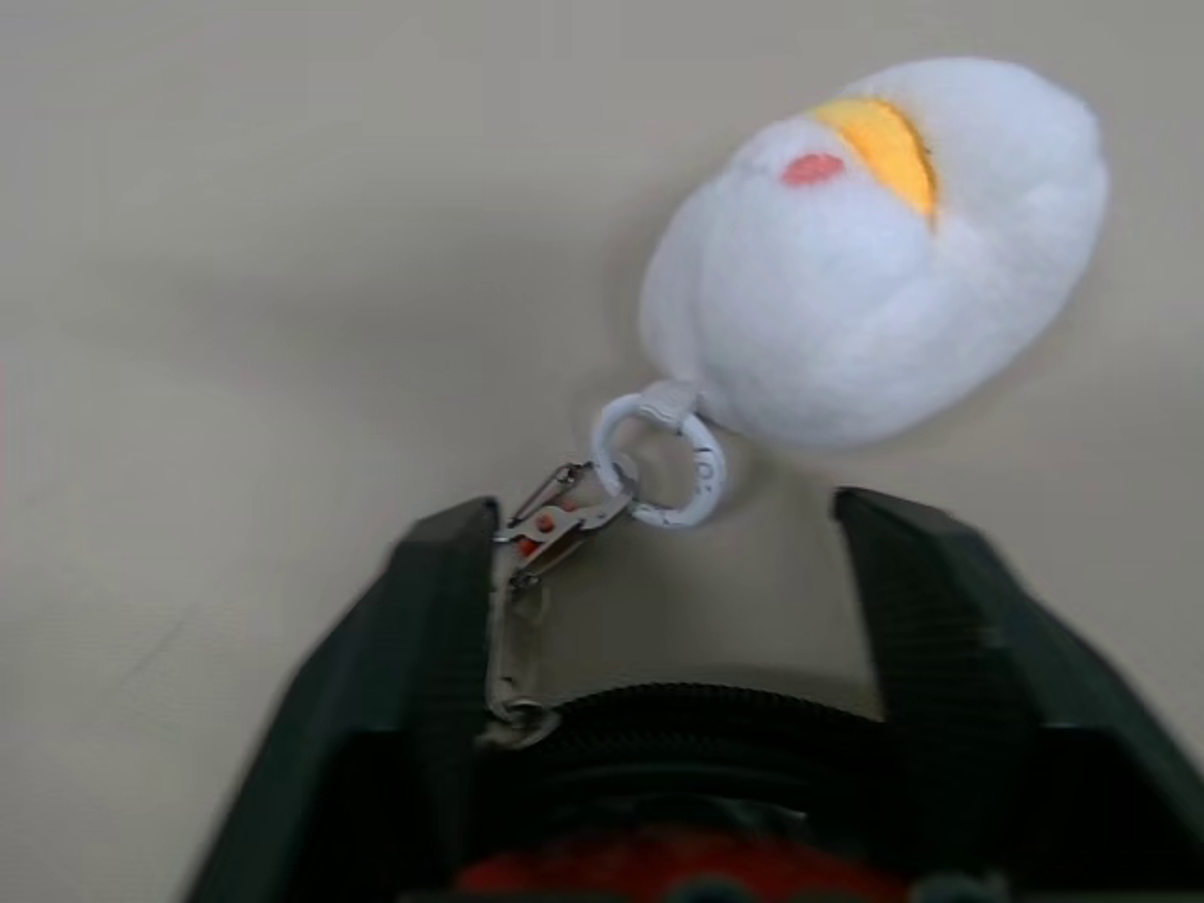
How wide does the white charm measure?
=> 6.1cm
